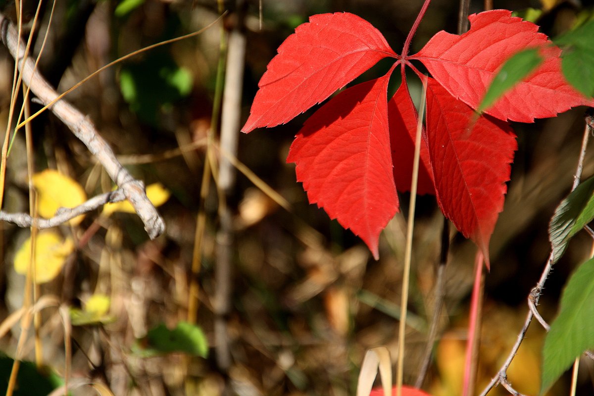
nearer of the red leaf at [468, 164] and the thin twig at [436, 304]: the red leaf
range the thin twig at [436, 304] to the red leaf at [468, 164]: 10.1 cm
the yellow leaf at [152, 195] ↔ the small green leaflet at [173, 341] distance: 8.6 cm
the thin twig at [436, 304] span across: 0.4 cm
